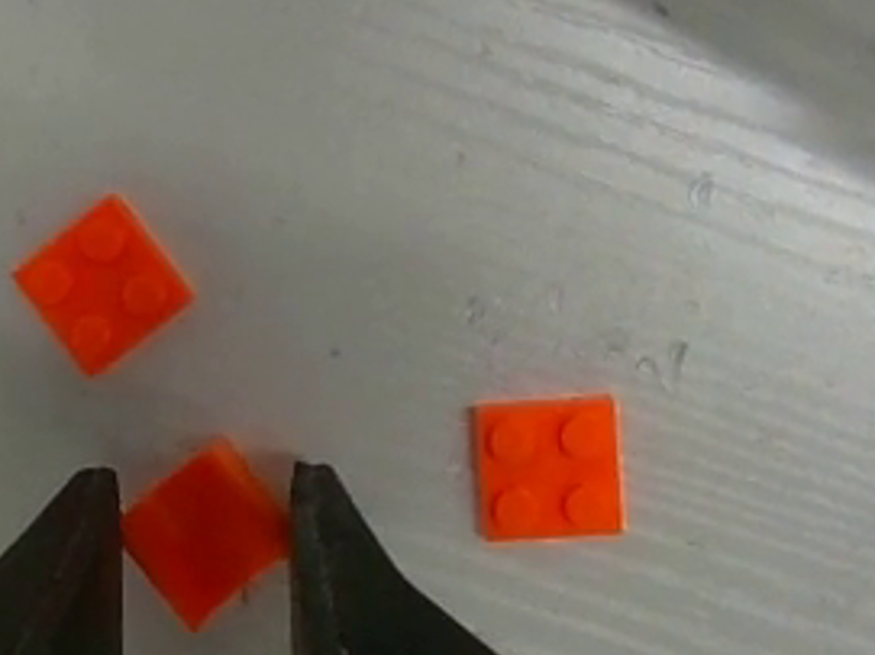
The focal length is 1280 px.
breadth of the orange tile near column 208, row 530 (mm): 18
breadth of the small orange brick near column 547, row 459 (mm): 16
estimated depth of the small orange brick near column 547, row 459 (mm): 148
